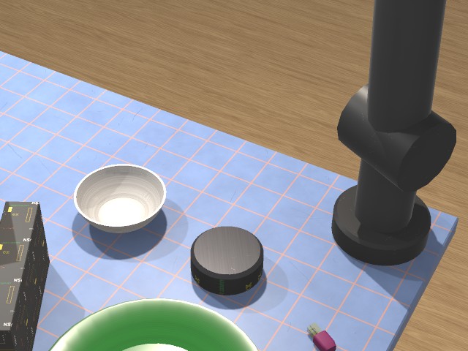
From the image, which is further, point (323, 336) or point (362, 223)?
point (362, 223)

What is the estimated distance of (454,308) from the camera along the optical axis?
219.4 centimetres

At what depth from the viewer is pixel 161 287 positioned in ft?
3.432

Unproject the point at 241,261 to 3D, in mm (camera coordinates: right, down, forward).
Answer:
(9, 98, 1031)

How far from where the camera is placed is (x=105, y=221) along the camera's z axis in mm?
1120

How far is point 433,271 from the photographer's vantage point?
1.097 m

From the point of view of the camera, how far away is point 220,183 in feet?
3.877

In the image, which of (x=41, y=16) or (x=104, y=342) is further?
(x=41, y=16)

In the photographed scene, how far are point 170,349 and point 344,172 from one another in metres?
1.645

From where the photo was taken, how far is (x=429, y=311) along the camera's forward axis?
7.176ft

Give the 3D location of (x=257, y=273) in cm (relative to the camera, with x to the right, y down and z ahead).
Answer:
(2.7, 11.3, 103.7)

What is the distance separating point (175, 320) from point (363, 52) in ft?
7.091

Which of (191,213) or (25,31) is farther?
(25,31)

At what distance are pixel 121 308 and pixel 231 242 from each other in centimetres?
15.0

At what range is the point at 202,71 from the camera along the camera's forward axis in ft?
9.580

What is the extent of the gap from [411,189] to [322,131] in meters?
1.701

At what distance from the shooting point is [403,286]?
1.053 meters
